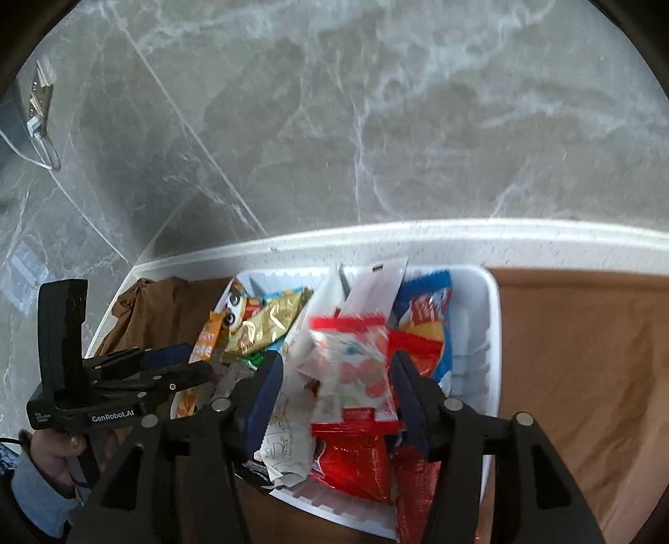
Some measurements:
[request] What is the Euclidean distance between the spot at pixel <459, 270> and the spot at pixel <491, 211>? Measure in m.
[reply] 0.053 m
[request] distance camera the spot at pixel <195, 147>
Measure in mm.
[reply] 172 mm
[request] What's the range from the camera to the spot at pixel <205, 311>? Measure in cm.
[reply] 31.4 cm
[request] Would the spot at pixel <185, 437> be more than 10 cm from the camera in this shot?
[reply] Nope
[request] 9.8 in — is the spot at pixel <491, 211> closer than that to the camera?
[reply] Yep
